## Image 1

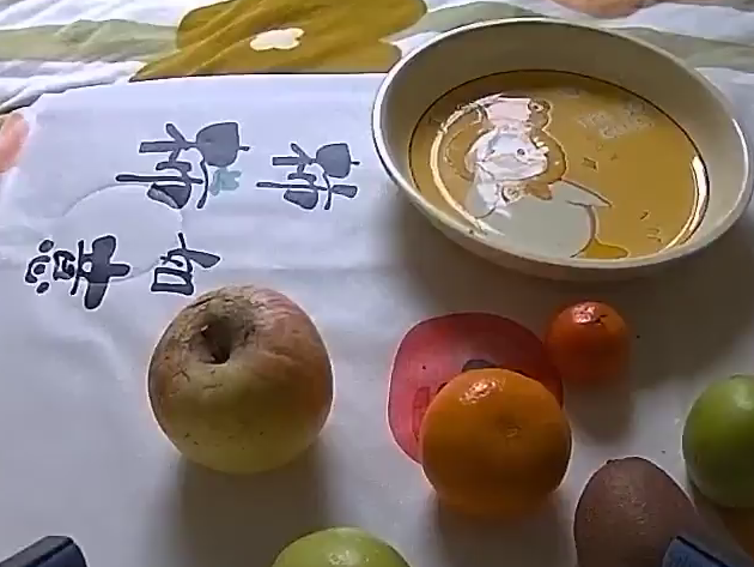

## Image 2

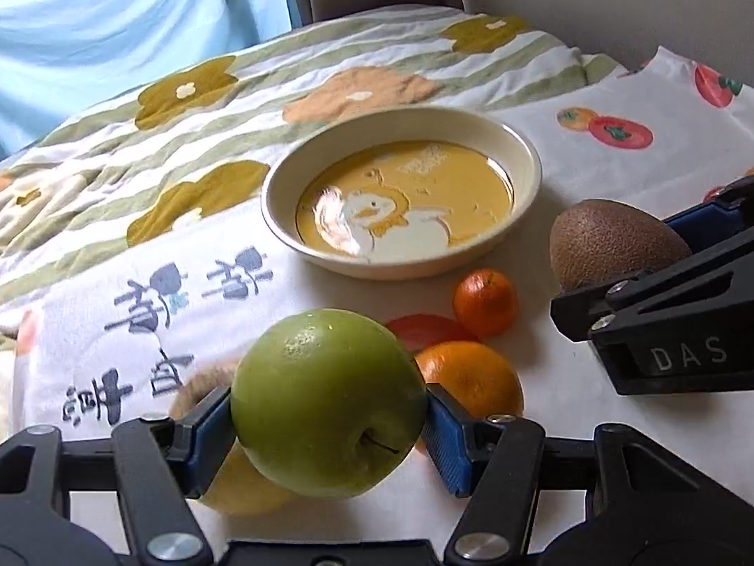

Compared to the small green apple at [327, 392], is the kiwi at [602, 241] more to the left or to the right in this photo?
right
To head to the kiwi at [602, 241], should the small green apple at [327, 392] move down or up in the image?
up
